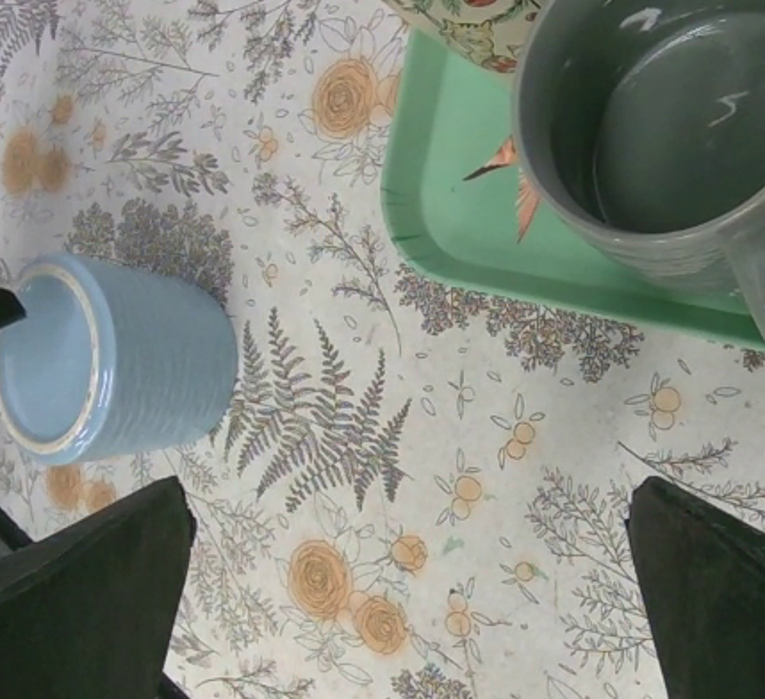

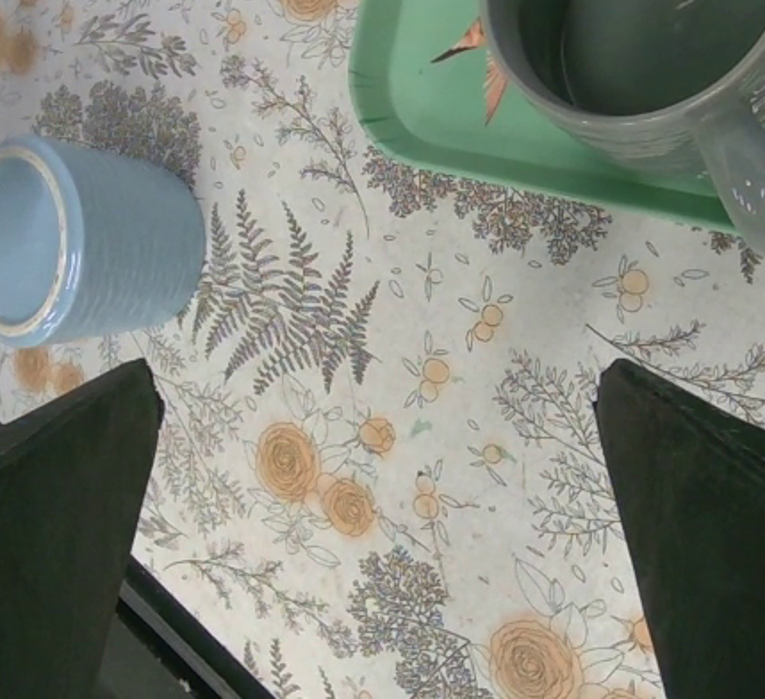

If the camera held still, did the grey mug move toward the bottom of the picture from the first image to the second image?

no

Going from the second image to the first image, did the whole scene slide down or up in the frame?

down

